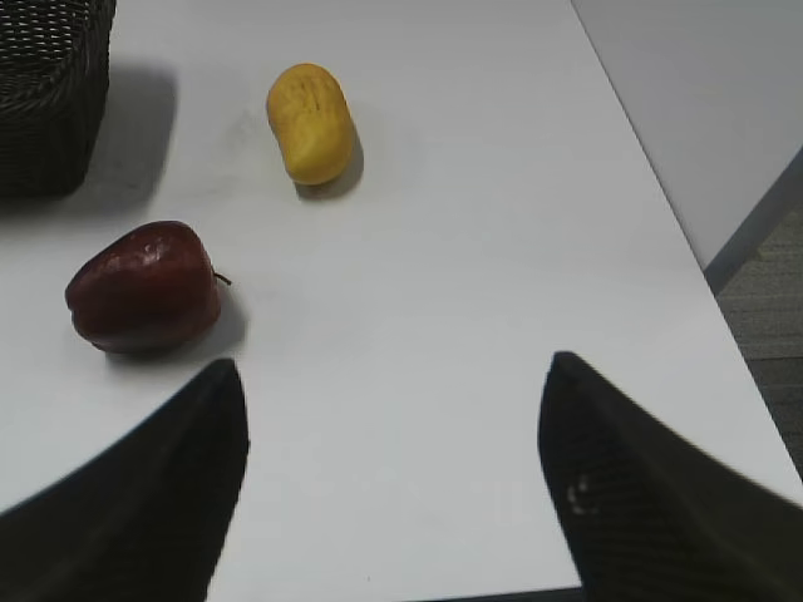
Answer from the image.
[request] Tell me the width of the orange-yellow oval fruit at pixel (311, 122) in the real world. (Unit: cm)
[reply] 6.0 cm.
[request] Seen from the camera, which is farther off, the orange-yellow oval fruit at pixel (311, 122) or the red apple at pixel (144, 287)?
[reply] The orange-yellow oval fruit.
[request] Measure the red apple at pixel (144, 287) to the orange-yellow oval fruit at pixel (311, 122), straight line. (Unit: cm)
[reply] 18.8 cm.
